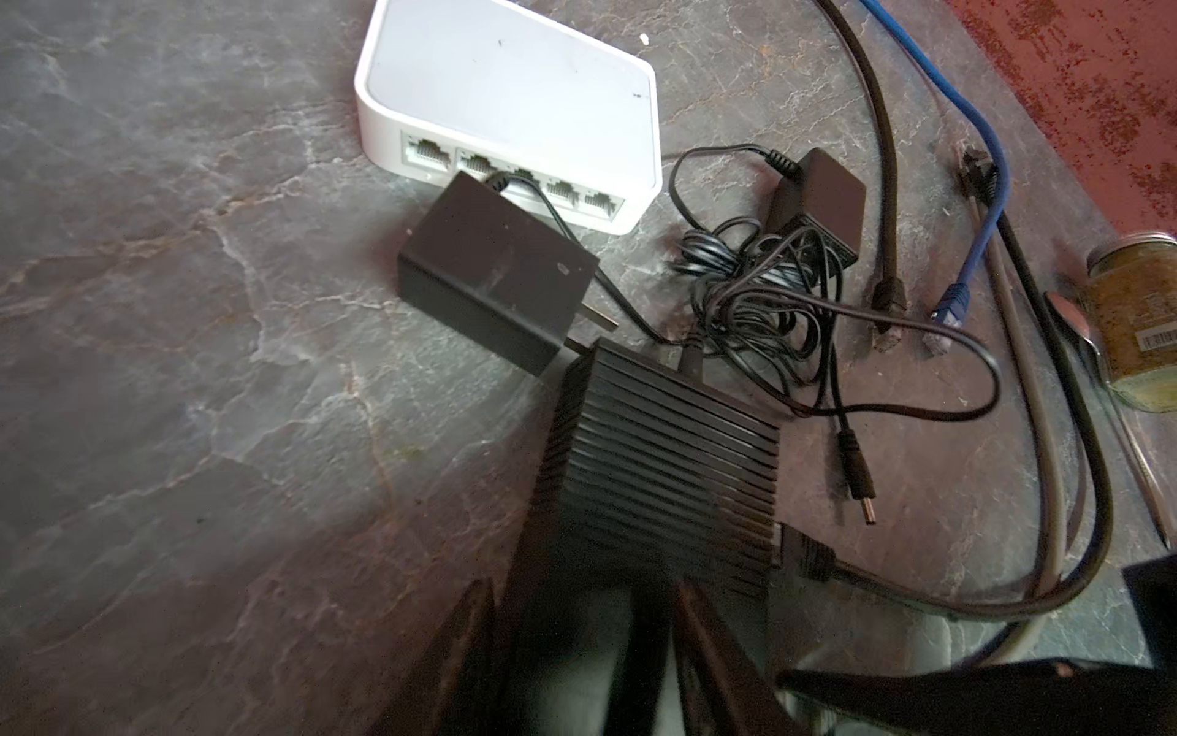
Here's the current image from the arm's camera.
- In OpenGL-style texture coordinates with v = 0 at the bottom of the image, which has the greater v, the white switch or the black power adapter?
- the white switch
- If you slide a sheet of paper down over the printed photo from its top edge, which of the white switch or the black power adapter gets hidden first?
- the white switch
